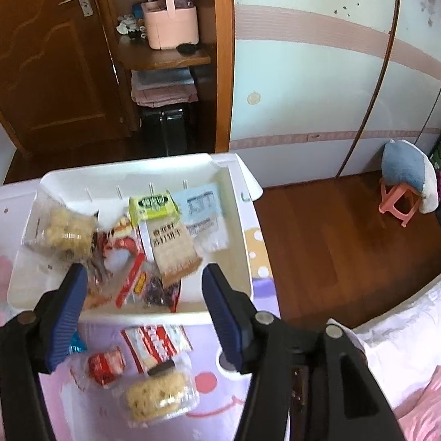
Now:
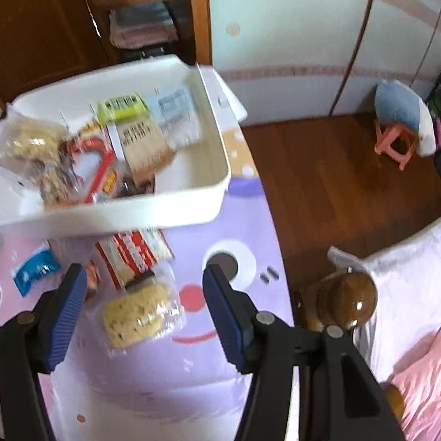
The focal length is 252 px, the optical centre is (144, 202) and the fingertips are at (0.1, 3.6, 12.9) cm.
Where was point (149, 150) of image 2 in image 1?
[178, 256]
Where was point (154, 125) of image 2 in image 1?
[183, 228]
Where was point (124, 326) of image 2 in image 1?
[146, 405]
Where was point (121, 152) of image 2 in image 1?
[151, 253]
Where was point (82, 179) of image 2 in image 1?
[112, 273]
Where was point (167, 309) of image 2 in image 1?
[184, 394]
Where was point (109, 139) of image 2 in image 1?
[140, 238]
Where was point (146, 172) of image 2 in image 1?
[174, 277]
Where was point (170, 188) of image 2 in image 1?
[193, 291]
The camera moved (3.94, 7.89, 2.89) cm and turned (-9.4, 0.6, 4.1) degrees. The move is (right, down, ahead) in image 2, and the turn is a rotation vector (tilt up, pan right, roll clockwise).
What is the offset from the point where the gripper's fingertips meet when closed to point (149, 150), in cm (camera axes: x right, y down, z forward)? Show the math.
Same point in image 1: (178, 256)
Lens distortion: small
Without the rotation = (178, 256) rotated by (9.4, -0.6, -4.1) degrees = (177, 211)
Shift in y = 211 - 150 = 61 px
Pixels from centre = 211 - 202 = 9 px
Depth = (focal length · move down - pixels from centre · move ahead) / shift = (252 · 7.89 - 9 · 2.89) / 61 = (1988.28 - 26.01) / 61 = 1962.27 / 61 = 32.2 cm
Right of the camera = (x - centre x) · depth / focal length = (149 - 144) · 32.2 / 252 = 0.6 cm
Down from the camera = (y - centre y) · depth / focal length = (150 - 202) · 32.2 / 252 = -6.6 cm
From the fingertips = (right, down, depth) - fingertips = (0.6, -6.6, 32.2) - (0.1, 3.6, 12.9) = (0.5, -10.2, 19.3) cm
If I closed now, would that point be between the fingertips? no
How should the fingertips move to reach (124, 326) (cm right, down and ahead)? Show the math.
Same point in image 1: (146, 405)
Lens distortion: too large to triangulate
Depth by eye ≈ 25.0 cm
Right of the camera ≈ -2.2 cm
Down from the camera ≈ 13.5 cm
From the fingertips = (right, down, depth) - fingertips = (-2.2, 13.5, 25.0) - (0.1, 3.6, 12.9) = (-2.3, 9.9, 12.1) cm
If I closed now, would that point be between the fingertips? no
